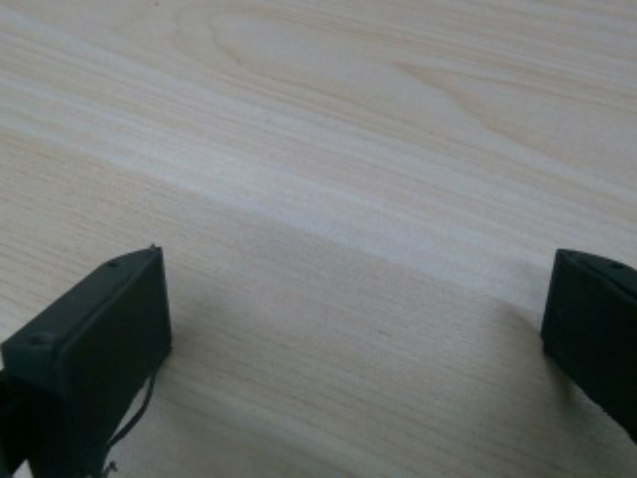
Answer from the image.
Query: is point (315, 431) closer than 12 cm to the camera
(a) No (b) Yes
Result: b
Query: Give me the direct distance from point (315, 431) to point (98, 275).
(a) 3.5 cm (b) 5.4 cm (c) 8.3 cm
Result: b
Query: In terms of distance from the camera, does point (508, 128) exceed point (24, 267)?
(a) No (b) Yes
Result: b
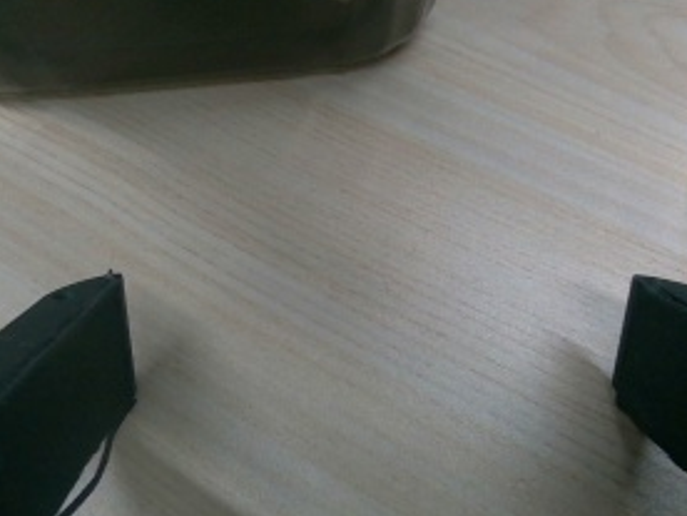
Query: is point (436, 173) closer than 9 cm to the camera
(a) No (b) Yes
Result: a
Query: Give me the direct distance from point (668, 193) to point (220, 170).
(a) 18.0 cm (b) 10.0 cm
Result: b
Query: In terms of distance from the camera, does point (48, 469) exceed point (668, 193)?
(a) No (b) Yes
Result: a
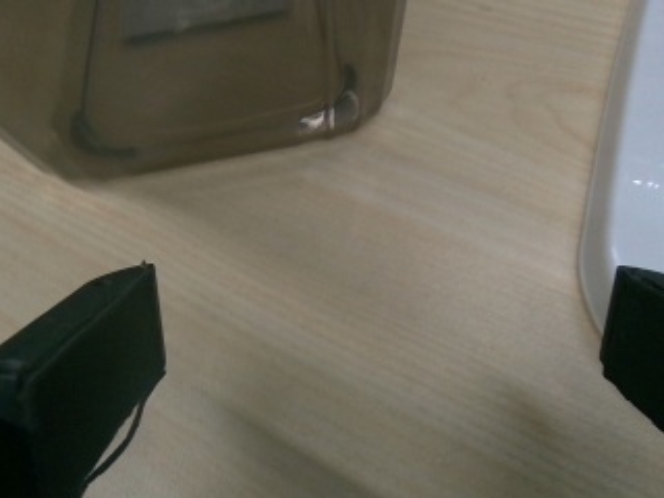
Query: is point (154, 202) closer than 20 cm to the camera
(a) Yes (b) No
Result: a
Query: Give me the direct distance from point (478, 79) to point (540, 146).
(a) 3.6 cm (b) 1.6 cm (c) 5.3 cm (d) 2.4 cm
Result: a
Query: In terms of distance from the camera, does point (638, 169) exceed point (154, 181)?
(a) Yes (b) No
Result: b
